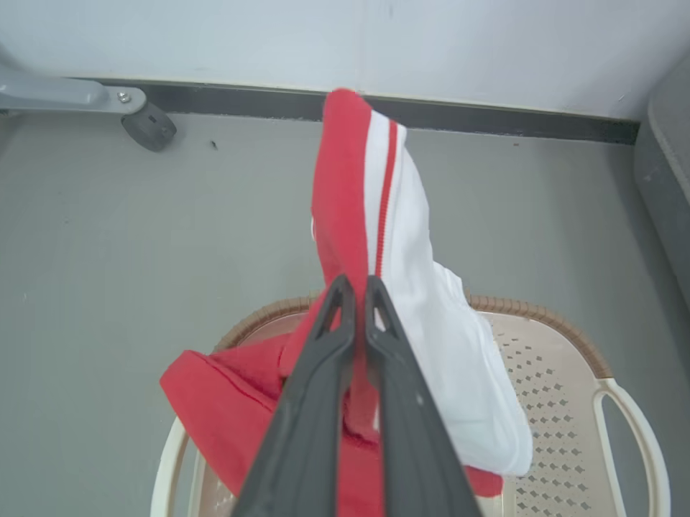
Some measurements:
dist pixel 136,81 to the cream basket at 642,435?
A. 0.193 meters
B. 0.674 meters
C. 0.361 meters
B
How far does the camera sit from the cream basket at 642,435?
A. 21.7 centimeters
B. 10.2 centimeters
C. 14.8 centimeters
A
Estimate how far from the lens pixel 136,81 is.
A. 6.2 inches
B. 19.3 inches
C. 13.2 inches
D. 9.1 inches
B
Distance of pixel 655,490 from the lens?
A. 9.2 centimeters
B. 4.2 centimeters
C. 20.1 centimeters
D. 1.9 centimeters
C
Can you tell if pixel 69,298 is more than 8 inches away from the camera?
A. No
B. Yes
B
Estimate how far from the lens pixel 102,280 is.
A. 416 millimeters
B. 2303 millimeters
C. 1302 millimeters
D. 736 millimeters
A
